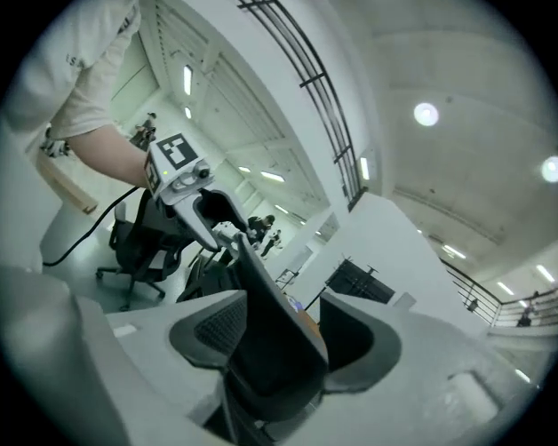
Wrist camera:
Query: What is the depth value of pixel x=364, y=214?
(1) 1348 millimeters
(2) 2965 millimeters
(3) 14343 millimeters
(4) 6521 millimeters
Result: 2
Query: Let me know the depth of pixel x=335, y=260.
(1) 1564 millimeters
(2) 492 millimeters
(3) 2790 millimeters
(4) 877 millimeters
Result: 3
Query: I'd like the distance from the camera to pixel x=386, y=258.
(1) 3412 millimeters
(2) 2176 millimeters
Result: 2
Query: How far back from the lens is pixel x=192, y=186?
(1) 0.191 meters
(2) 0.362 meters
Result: 1
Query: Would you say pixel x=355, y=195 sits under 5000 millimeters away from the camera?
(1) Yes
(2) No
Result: 1
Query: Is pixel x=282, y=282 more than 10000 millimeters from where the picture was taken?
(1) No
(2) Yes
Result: 1
